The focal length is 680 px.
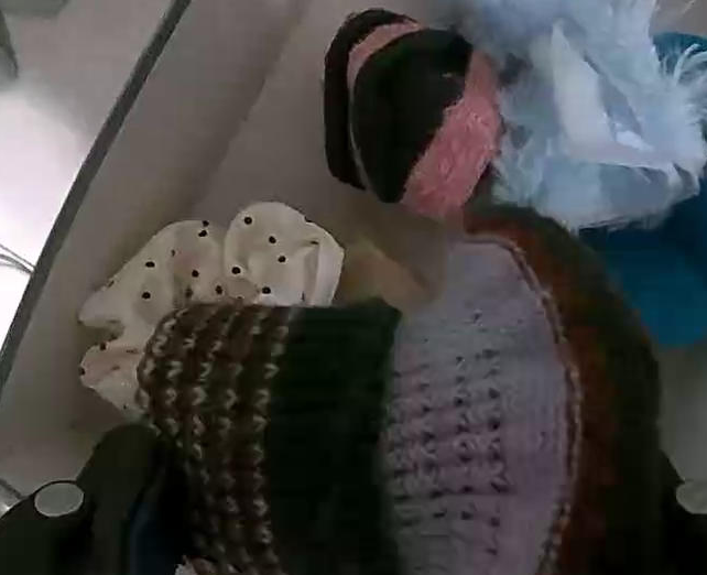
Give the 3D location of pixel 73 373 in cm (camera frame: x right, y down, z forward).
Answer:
(-8.7, 2.9, 19.7)

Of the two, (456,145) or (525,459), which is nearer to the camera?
(525,459)

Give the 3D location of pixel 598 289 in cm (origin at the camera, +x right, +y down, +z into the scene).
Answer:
(3.3, 0.1, 8.9)

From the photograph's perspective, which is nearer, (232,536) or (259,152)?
(232,536)

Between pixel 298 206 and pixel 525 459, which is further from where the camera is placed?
pixel 298 206

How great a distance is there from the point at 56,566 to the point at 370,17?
0.194 m

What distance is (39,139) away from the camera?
835 mm

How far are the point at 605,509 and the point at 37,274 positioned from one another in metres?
0.140

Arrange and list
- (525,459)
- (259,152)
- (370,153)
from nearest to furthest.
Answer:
(525,459) < (370,153) < (259,152)

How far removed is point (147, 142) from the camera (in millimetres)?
178

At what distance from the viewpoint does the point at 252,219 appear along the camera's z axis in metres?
0.203

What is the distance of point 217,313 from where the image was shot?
9.9 cm

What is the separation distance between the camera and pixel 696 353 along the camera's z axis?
244 millimetres

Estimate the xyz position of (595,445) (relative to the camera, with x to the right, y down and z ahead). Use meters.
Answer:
(0.028, 0.019, 0.073)

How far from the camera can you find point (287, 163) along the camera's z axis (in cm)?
25.2

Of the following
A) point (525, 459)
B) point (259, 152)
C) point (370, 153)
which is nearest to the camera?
point (525, 459)

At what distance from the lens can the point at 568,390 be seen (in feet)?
0.253

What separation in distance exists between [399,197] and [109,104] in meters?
0.738

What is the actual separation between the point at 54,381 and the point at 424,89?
0.475 ft

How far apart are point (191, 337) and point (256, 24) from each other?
0.492ft

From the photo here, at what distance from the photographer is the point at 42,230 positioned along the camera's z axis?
0.838m

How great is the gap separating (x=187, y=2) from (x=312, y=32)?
10.1 cm

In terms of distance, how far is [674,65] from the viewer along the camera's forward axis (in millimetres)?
192
